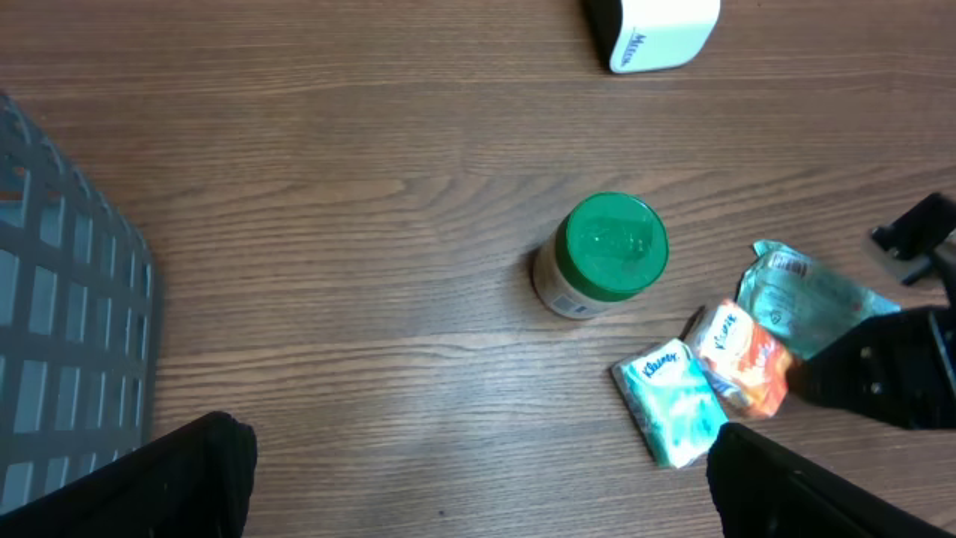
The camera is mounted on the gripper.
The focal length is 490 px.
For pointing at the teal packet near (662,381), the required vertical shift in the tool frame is down.
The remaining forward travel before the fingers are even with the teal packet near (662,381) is 19.1 cm.
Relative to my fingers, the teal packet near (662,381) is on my right.
